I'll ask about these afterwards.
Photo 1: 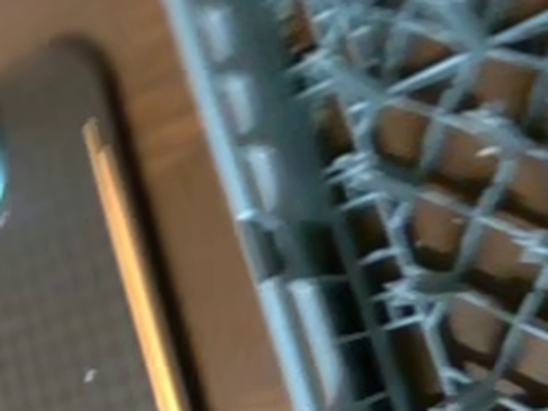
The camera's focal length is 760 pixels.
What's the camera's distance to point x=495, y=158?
~382 millimeters
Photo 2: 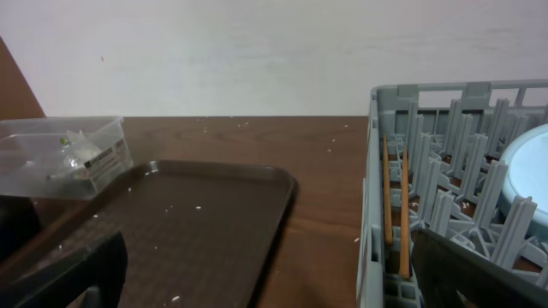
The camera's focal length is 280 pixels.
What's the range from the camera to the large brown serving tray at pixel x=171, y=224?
~372 millimeters
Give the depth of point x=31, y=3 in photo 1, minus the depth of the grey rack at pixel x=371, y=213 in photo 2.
339 millimeters
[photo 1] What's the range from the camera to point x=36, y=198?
~524 millimeters
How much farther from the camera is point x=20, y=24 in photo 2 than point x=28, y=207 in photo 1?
232 millimeters
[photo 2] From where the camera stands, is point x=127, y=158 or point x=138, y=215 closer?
Point x=138, y=215
